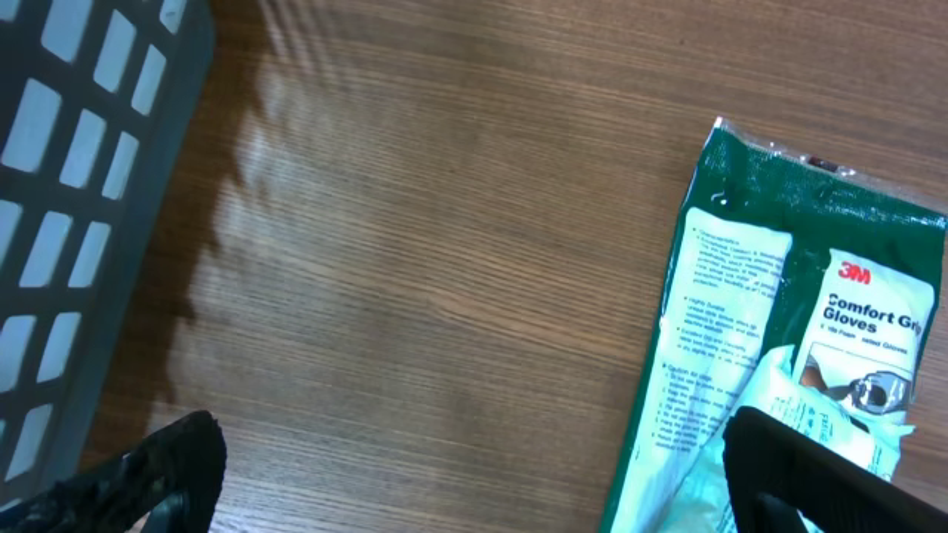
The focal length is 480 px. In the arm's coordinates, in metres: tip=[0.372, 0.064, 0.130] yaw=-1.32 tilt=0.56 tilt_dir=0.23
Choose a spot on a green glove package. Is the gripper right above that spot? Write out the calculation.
Green glove package: pixel (805, 276)
Spot straight below the gripper: (469, 365)
Gap right in the picture ≈ 0.162 m
Gap up in the picture ≈ 0.044 m
Picture right, in the arm's axes = (cos(yaw), sin(yaw)) = (cos(-1.32), sin(-1.32)) = (0.248, -0.969)
Picture up, in the arm's axes = (-sin(yaw), cos(yaw)) = (0.969, 0.248)
Move = gap right × picture right + gap up × picture up = 0.162 × (0.248, -0.969) + 0.044 × (0.969, 0.248) = (0.083, -0.146) m
Target = tip + move = (0.372, 0.064) + (0.083, -0.146) = (0.455, -0.082) m
Distance to move = √(0.083² + (-0.146)²) = 0.168 m
Lined up (within 0.02 m)? 0.168 ≥ 0.02, so no
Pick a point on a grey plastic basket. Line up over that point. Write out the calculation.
Grey plastic basket: pixel (104, 58)
Spot straight below the gripper: (469, 365)
Gap right in the picture ≈ -0.128 m
Gap up in the picture ≈ 0.111 m
Picture right, in the arm's axes = (cos(yaw), sin(yaw)) = (cos(-1.32), sin(-1.32)) = (0.248, -0.969)
Picture up, in the arm's axes = (-sin(yaw), cos(yaw)) = (0.969, 0.248)
Move = gap right × picture right + gap up × picture up = -0.128 × (0.248, -0.969) + 0.111 × (0.969, 0.248) = (0.076, 0.152) m
Target = tip + move = (0.372, 0.064) + (0.076, 0.152) = (0.448, 0.216) m
Distance to move = √(0.076² + 0.152²) = 0.170 m
Already lined up (within 0.02 m)? 0.170 ≥ 0.02, so no
